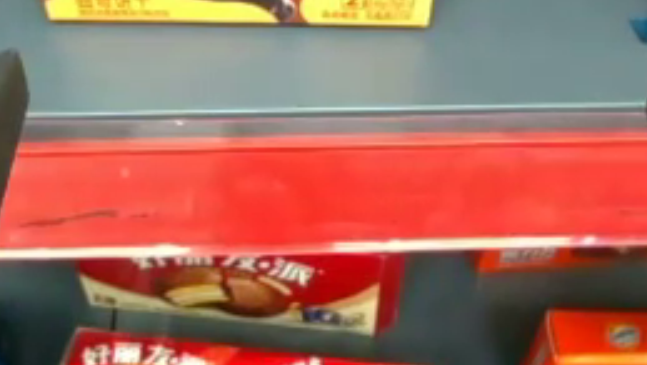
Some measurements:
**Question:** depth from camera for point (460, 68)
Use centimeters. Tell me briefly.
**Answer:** Relative to the camera, point (460, 68) sits at a depth of 27.4 centimeters.

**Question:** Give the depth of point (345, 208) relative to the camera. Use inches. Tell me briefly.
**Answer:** Point (345, 208) sits 10.5 inches from the camera.

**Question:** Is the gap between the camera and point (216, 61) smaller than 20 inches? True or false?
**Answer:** True

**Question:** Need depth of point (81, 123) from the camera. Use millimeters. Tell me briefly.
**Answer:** The range from the camera to point (81, 123) is 256 millimeters.

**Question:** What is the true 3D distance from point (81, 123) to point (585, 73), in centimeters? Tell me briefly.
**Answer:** Point (81, 123) and point (585, 73) sit about 16.7 centimeters from each other.

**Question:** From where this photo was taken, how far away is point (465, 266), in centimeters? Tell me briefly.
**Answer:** The camera sees point (465, 266) at a depth of 67.2 centimeters.

